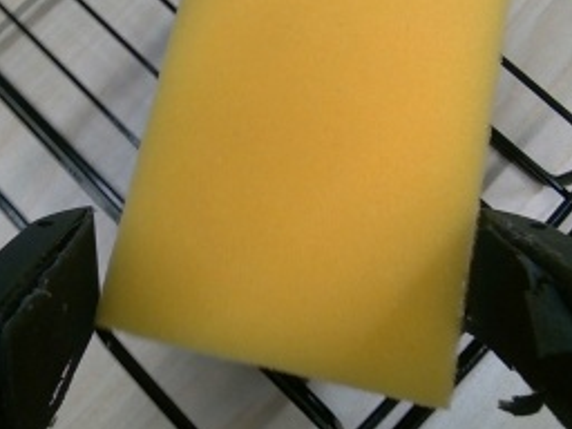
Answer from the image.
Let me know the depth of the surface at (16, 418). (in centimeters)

Roughly 6.4 cm from the viewpoint.

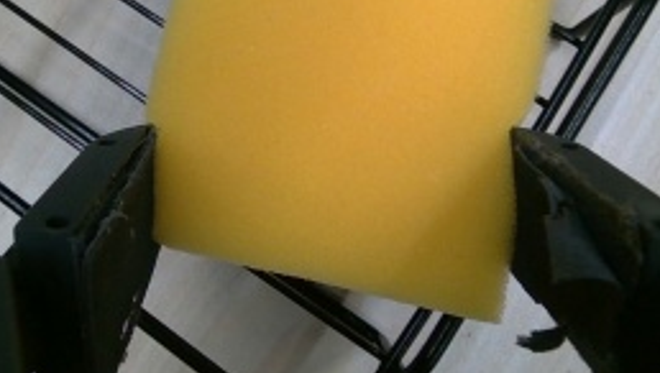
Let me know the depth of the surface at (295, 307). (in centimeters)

Roughly 16.0 cm from the viewpoint.

